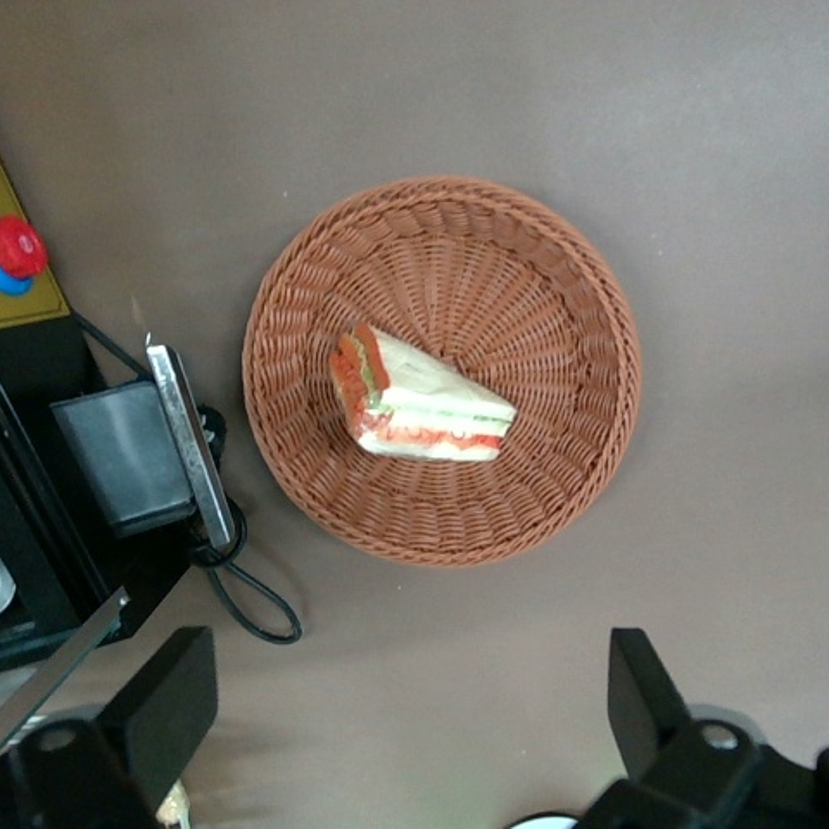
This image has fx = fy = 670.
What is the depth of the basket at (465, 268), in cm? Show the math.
Actual size ≈ 29.1 cm
Opposite edges: (244, 372), (639, 372)
Size in the image = 639 − 244 = 395 px
Distance = focal length × actual size ÷ size in the image = 670 × 29.1 ÷ 395 = 49.4 cm
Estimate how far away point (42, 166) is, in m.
0.504
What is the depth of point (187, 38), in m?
0.483
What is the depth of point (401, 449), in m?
0.453
